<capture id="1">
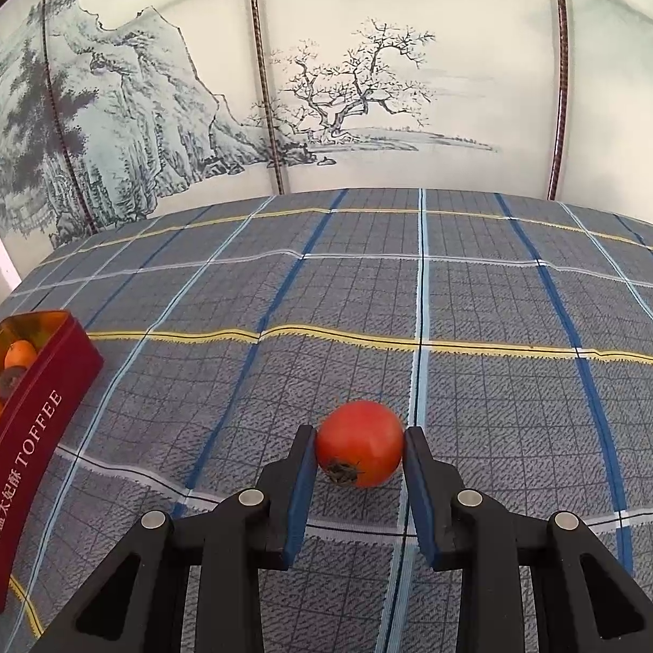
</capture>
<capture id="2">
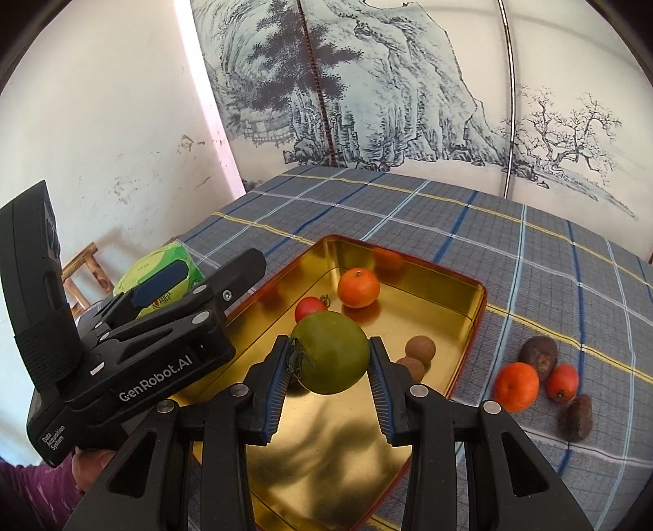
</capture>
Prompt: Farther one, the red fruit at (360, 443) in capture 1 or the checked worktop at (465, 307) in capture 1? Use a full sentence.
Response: Given the red fruit at (360, 443) in capture 1 and the checked worktop at (465, 307) in capture 1, the farther one from the lens is the checked worktop.

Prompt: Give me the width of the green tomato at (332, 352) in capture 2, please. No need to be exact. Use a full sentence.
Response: The width of the green tomato at (332, 352) in capture 2 is 30 mm.

